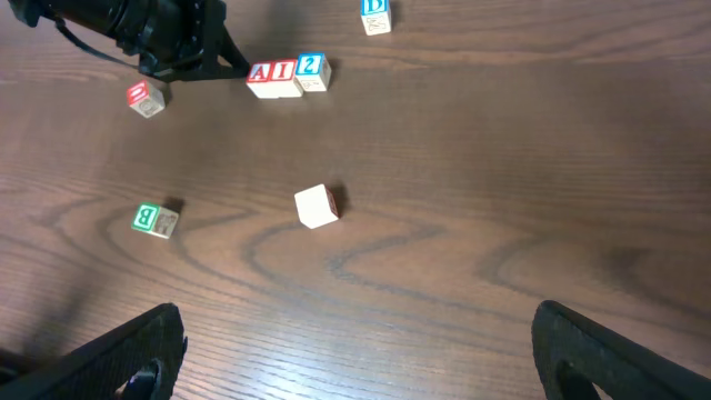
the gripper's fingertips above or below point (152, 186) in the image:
below
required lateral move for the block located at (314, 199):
left
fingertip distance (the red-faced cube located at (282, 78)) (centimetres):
35.8
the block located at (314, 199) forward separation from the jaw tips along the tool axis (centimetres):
23.8
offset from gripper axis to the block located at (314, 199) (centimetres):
left: 3.7; down: 7.2
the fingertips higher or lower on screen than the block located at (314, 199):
lower
